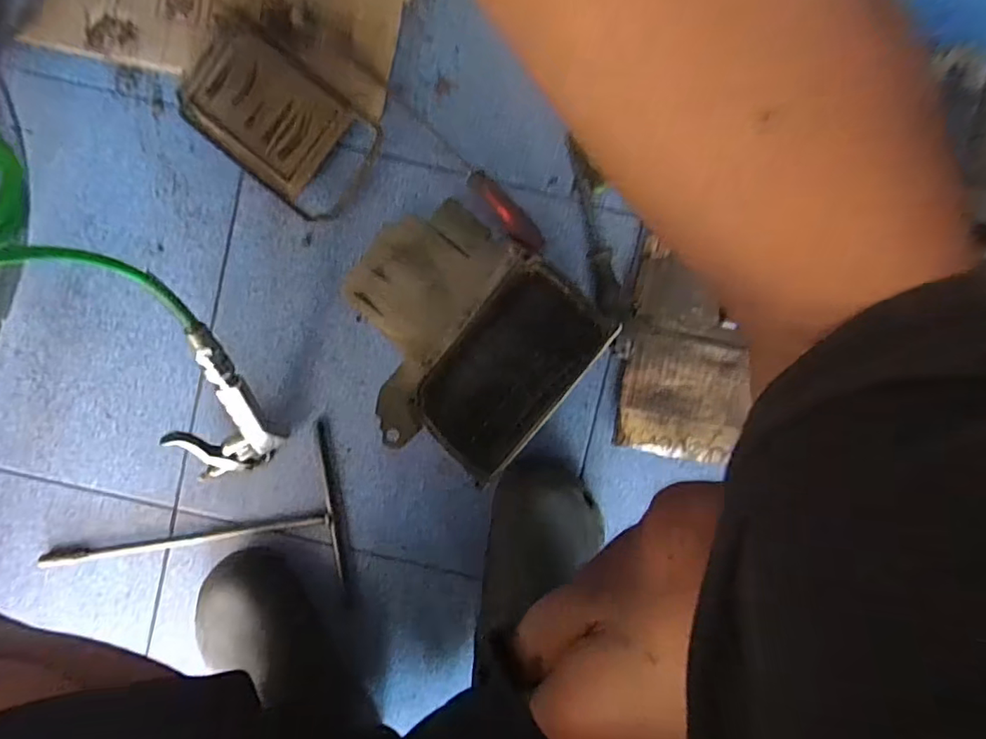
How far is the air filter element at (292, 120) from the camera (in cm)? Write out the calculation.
Edge pixels: (200, 54), (363, 191)
True size ≈ 20.2 cm
Size in pixels = √((363 − 200)² + (191 − 54)²) = 213 px
Focal length ≈ 530 px
Depth = focal length × true size ÷ size in pixels = 530 × 20.2 ÷ 213 = 50.3 cm
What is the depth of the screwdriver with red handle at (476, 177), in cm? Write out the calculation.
Edge pixels: (389, 91), (544, 252)
True size ≈ 21.4 cm
Size in pixels = √((544 − 389)² + (252 − 91)²) = 223 px
Depth = focal length × true size ÷ size in pixels = 530 × 21.4 ÷ 223 = 50.9 cm
